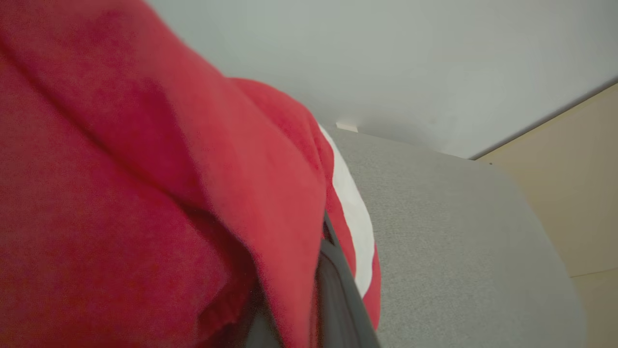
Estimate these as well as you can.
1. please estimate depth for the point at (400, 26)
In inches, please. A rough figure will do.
The point at (400, 26) sits about 15 inches away.
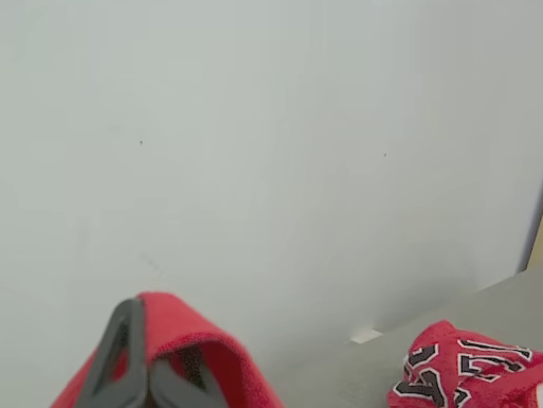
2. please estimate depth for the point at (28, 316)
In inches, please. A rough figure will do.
The point at (28, 316) sits about 22 inches away.
